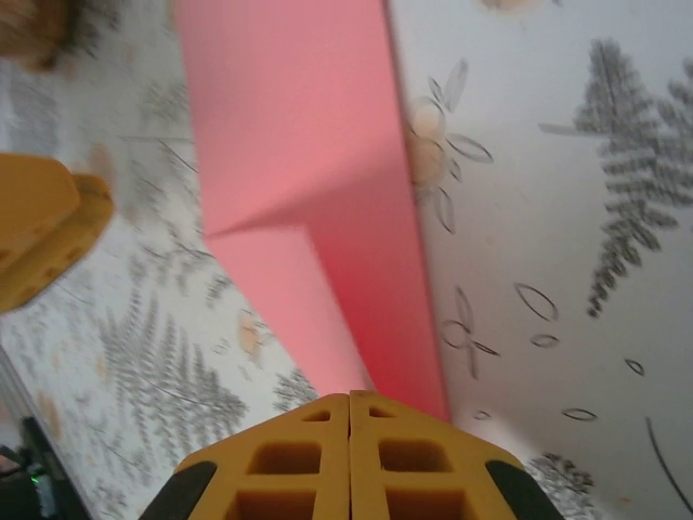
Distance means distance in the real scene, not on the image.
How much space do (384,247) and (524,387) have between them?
0.046 m

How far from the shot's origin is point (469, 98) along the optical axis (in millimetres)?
93

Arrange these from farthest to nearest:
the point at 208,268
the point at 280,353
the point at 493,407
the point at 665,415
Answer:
the point at 208,268 > the point at 280,353 > the point at 493,407 > the point at 665,415

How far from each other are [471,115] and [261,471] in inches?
3.21

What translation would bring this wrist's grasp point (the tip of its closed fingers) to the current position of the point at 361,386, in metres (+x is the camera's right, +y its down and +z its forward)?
(0.003, 0.002, 0.030)

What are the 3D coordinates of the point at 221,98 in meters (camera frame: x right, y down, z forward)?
(-0.046, -0.059, 0.155)

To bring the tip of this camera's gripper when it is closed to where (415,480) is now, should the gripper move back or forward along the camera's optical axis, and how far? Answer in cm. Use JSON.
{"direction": "back", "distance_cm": 3.4}

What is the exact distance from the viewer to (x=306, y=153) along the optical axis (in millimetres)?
127

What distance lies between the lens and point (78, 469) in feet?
1.142

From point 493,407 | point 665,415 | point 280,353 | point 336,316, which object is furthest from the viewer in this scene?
point 280,353

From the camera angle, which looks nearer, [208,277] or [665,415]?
[665,415]

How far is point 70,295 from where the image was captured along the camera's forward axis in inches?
12.03

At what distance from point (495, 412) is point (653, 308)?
4.0cm

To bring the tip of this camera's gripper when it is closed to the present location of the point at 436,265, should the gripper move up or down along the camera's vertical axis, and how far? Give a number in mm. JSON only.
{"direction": "up", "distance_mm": 33}

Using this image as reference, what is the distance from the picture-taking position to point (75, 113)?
260mm

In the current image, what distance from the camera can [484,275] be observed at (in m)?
0.095

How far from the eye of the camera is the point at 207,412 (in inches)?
7.38

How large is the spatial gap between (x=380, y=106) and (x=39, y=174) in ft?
0.327

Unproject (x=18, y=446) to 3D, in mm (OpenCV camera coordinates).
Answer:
(-354, 202, 456)

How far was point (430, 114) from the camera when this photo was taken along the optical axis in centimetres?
9.9

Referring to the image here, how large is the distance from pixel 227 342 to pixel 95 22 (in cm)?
18.8

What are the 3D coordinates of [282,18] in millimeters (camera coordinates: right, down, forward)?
(-20, -73, 129)

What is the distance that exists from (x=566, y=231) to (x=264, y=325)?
0.104m

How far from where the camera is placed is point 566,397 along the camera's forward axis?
0.281 feet

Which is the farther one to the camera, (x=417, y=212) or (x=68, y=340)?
(x=68, y=340)

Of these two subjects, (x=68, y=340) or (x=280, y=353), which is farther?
(x=68, y=340)

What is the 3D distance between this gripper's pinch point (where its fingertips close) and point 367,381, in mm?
28
